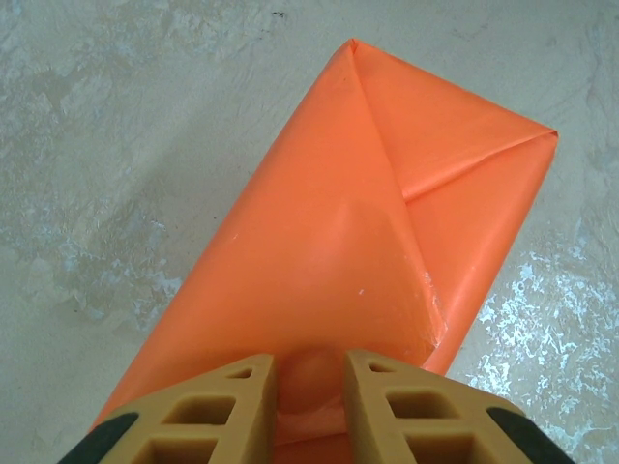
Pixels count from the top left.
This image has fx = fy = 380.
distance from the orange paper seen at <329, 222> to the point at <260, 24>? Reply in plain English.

Just about 24.9 cm.

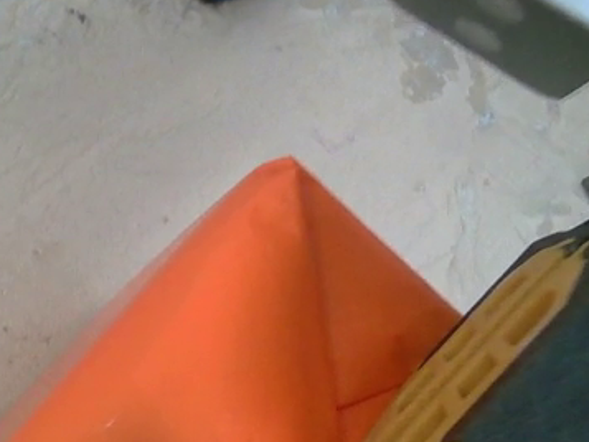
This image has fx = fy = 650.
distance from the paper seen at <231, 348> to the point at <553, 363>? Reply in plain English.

Just about 5.2 cm.

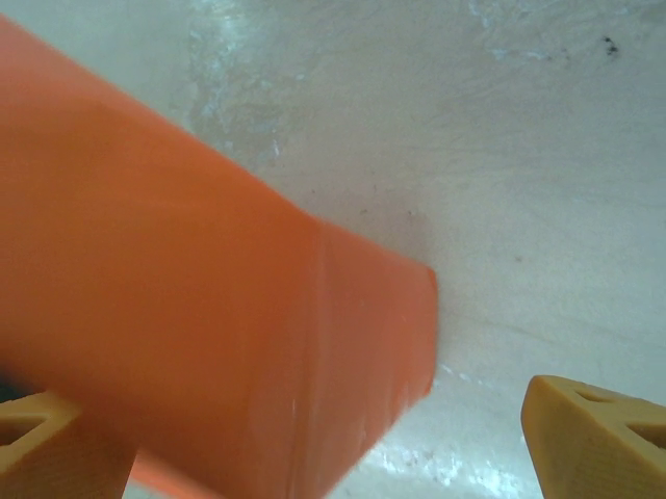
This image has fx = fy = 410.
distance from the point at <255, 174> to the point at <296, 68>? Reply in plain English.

Just about 7.1 cm.

